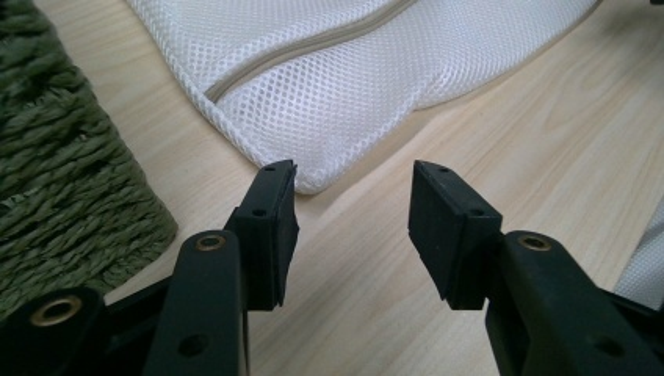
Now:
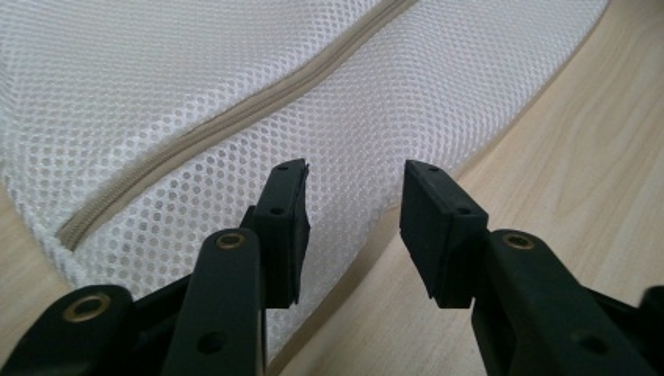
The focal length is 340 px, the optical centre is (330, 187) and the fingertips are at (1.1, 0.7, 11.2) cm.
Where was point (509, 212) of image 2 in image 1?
[509, 122]
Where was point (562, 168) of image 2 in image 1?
[552, 100]
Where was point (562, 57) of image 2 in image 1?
[560, 29]
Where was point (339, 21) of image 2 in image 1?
out of view
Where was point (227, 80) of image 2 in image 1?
[315, 16]
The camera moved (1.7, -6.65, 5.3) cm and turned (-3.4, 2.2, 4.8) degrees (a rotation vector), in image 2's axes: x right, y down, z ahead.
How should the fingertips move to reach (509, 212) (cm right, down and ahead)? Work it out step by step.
In image 1: (509, 122)
Lens distortion: small
Corrected for the turn = (509, 122) rotated by (3.4, -2.2, -4.8) degrees = (488, 88)
Disparity in y = 88 - 212 = -124 px
Pixels from centre = 88 - 187 = -99 px
Depth = (focal length * move down - pixels from centre * move ahead) / disparity = (340 * (-6.65) - (-99) * 5.3) / (-124) = (-2261 - (-524.7)) / (-124) = -1736.3 / (-124) = 14.0 cm
Right of the camera = (x - centre x) * depth / focal length = (509 - 330) * 14.0 / 340 = 7.4 cm
Down from the camera = (y - centre y) * depth / focal length = (212 - 187) * 14.0 / 340 = 1.0 cm
Offset = (right, down, depth) - fingertips = (7.4, 1.0, 14.0) - (1.1, 0.7, 11.2) = (6.3, 0.3, 2.8) cm
Between the fingers? no
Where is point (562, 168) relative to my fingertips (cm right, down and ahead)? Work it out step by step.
In image 1: (552, 100)
Lens distortion: small
Corrected for the turn = (552, 100) rotated by (3.4, -2.2, -4.8) degrees = (529, 63)
Disparity in y = 63 - 168 = -105 px
Pixels from centre = 63 - 187 = -124 px
Depth = (focal length * move down - pixels from centre * move ahead) / disparity = (340 * (-6.65) - (-124) * 5.3) / (-105) = (-2261 - (-657.2)) / (-105) = -1603.8 / (-105) = 15.3 cm
Right of the camera = (x - centre x) * depth / focal length = (562 - 330) * 15.3 / 340 = 10.4 cm
Down from the camera = (y - centre y) * depth / focal length = (168 - 187) * 15.3 / 340 = -0.9 cm
Offset = (right, down, depth) - fingertips = (10.4, -0.9, 15.3) - (1.1, 0.7, 11.2) = (9.3, -1.6, 4.1) cm
Between the fingers? no
